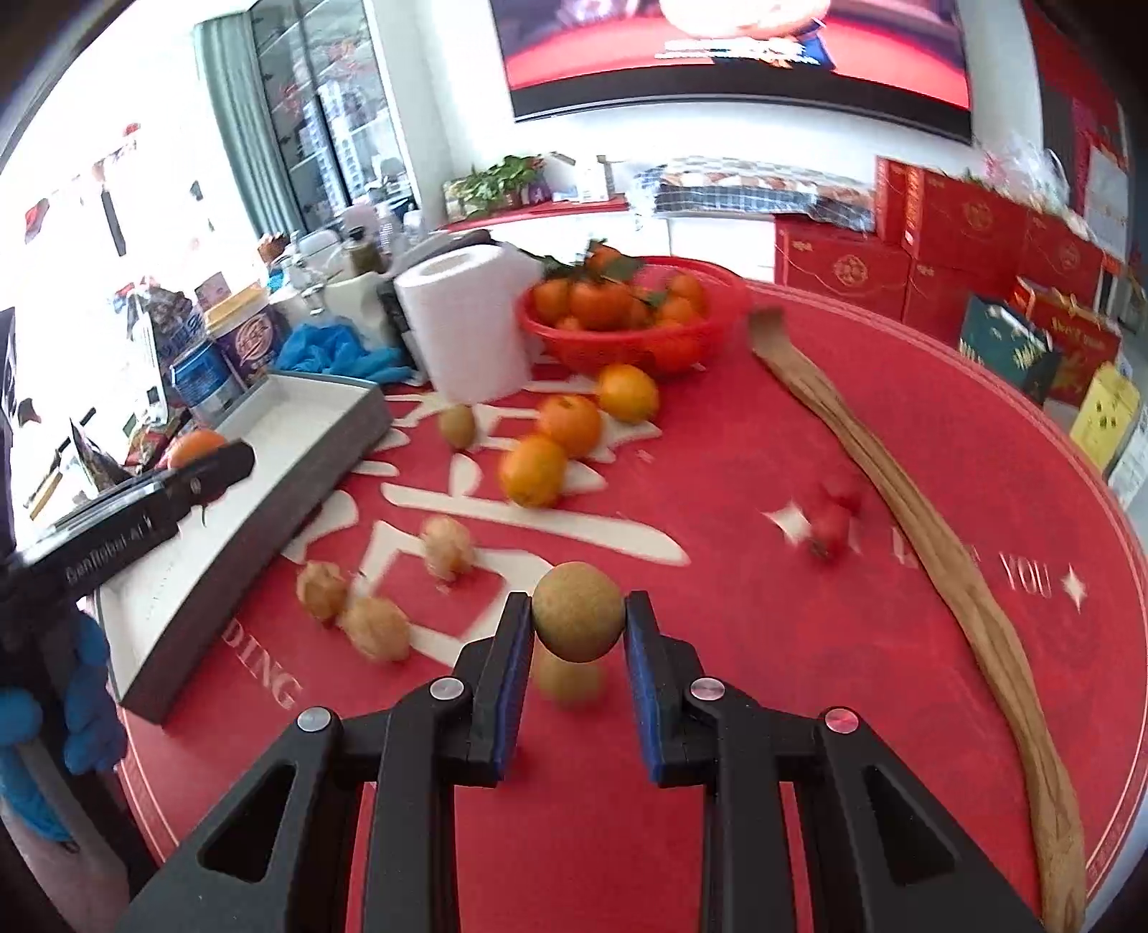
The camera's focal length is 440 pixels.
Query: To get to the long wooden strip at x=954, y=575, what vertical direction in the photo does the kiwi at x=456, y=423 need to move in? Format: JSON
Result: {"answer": "down"}
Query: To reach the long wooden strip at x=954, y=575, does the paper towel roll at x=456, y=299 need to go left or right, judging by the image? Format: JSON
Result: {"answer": "right"}
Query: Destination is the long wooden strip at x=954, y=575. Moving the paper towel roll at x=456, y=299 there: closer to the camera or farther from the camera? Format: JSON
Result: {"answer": "closer"}
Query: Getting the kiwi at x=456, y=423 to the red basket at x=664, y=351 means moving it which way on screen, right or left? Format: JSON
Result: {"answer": "right"}
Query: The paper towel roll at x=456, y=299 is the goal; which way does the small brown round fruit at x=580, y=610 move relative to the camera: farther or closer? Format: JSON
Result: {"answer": "farther"}
